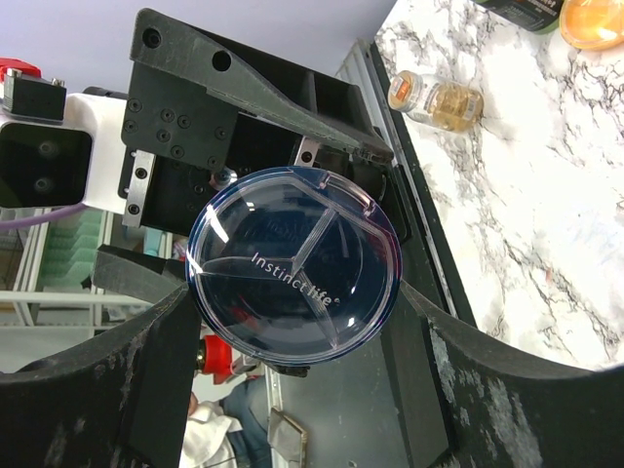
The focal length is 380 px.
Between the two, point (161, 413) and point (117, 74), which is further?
point (117, 74)

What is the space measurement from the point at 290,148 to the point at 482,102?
29.4 cm

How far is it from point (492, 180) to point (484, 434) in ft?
1.235

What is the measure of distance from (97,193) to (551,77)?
381 mm

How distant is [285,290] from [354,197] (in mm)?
37

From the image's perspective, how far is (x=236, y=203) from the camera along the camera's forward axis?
0.400ft

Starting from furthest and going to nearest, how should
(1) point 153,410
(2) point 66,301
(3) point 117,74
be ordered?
(2) point 66,301 → (3) point 117,74 → (1) point 153,410

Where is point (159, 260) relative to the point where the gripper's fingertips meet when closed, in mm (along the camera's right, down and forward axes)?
(-73, -7, 45)

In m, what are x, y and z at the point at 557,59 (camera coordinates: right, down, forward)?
(0.219, -0.159, 0.341)

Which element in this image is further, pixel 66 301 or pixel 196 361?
pixel 66 301

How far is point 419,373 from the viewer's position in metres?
0.095

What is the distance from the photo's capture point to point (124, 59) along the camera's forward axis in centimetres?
63.7

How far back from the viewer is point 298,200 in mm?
122

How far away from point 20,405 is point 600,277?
357mm

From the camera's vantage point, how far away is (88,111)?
19.0 centimetres

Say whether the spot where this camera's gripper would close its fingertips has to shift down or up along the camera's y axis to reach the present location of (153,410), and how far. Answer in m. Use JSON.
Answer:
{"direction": "down", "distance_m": 0.020}

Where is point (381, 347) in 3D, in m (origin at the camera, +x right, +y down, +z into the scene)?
(0.092, 0.152, 0.522)

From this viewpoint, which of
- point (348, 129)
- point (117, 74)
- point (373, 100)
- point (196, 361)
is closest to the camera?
point (196, 361)

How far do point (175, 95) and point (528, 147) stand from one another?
323 millimetres

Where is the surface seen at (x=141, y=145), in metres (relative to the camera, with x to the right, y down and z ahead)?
(-0.084, -0.044, 0.184)

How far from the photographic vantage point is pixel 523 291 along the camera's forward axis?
35.1 centimetres

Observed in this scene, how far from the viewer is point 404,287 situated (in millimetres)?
129

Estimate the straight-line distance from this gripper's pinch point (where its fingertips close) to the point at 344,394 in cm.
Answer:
50.1

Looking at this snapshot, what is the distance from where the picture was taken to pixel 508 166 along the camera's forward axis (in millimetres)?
377

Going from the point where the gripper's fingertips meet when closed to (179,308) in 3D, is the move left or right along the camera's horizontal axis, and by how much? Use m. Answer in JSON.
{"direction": "left", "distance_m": 0.034}

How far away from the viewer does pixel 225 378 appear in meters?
1.091

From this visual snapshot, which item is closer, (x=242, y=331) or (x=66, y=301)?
(x=242, y=331)
